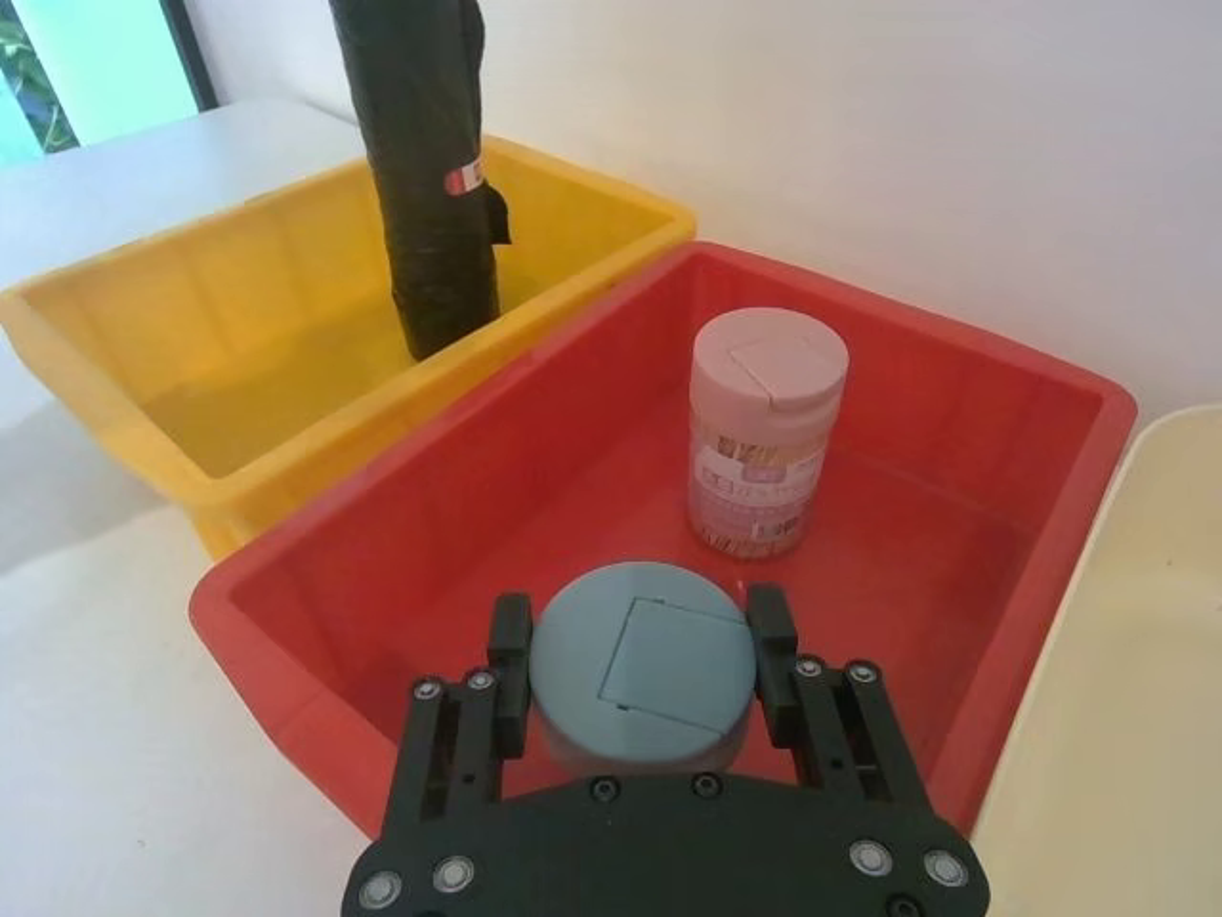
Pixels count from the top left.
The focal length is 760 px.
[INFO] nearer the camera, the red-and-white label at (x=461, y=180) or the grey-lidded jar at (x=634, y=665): The grey-lidded jar.
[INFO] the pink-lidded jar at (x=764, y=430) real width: 5 cm.
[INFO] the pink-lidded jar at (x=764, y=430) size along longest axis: 9 cm.
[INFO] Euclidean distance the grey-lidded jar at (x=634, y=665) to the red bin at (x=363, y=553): 10 cm.
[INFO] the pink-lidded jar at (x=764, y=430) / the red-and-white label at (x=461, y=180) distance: 17 cm.
